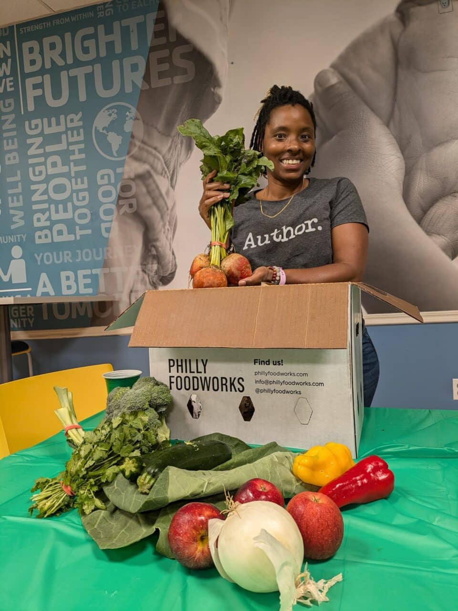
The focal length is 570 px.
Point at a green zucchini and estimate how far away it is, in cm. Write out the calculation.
Pixel: (182, 460)
Edges: (138, 477), (228, 447)
Size in pixels = sqrt((228 - 138)^2 + (477 - 447)^2) = 95 px
Actual size: about 14.1 cm
Distance = focal length * actual size / size in pixels = 570 * 14.1 / 95 = 84.6 cm
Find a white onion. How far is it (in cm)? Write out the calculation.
Pixel: (248, 550)
Edges: (215, 564), (295, 523)
Size in pixels = sqrt((295 - 215)^2 + (564 - 523)^2) = 90 px
Actual size: about 9.9 cm
Distance = focal length * actual size / size in pixels = 570 * 9.9 / 90 = 62.7 cm
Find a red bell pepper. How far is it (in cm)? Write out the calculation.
Pixel: (361, 482)
Edges: (323, 493), (392, 471)
Size in pixels = sqrt((392 - 323)^2 + (493 - 471)^2) = 72 px
Actual size: about 10.4 cm
Distance = focal length * actual size / size in pixels = 570 * 10.4 / 72 = 82.3 cm
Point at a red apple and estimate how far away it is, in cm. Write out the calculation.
Pixel: (317, 523)
Edges: (305, 492), (329, 557)
Size in pixels = sqrt((329 - 305)^2 + (557 - 492)^2) = 69 px
Actual size: about 8.5 cm
Distance = focal length * actual size / size in pixels = 570 * 8.5 / 69 = 70.2 cm
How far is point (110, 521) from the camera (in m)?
0.78
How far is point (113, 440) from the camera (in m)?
0.87
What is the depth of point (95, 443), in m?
0.86
